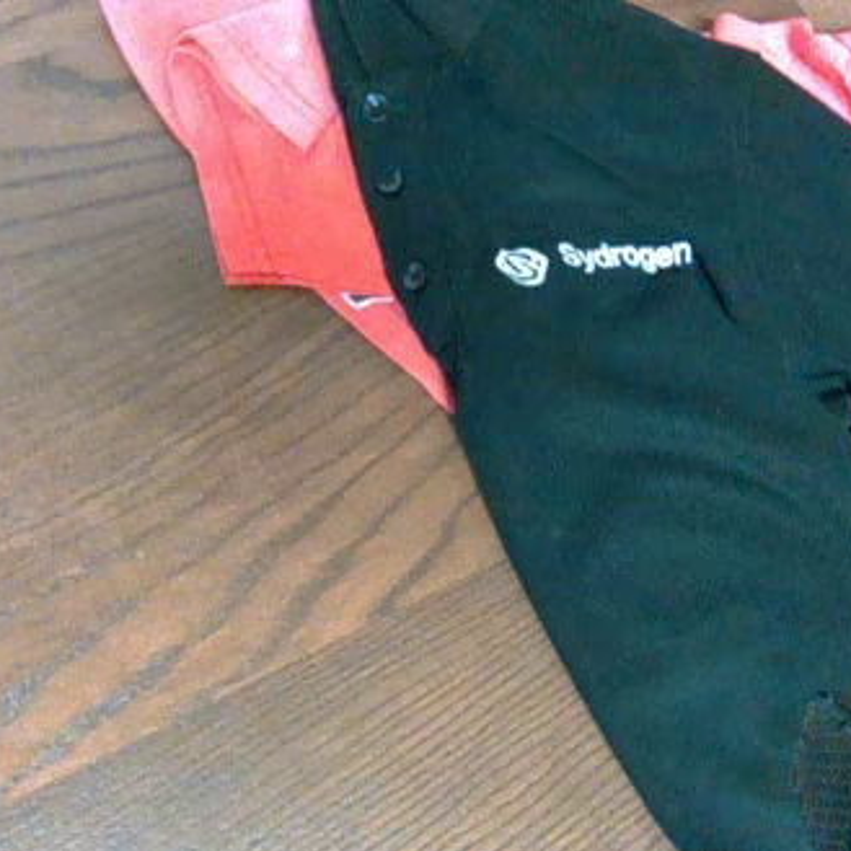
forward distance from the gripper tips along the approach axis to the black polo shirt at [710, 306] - 28.0 cm
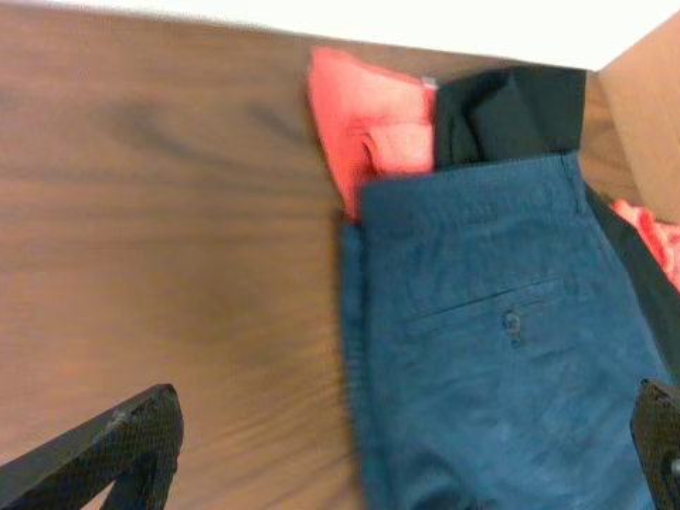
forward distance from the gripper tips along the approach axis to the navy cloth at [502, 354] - 17.7 cm
